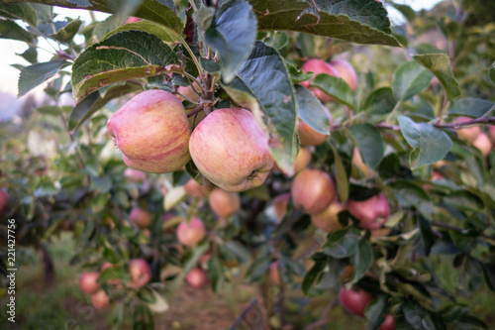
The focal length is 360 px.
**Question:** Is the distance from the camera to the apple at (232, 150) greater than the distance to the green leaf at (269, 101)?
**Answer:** yep

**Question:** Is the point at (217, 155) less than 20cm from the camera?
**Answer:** nope

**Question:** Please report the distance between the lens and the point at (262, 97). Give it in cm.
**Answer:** approximately 26.9cm

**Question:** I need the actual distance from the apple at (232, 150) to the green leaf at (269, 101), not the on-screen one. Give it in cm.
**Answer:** approximately 6.1cm

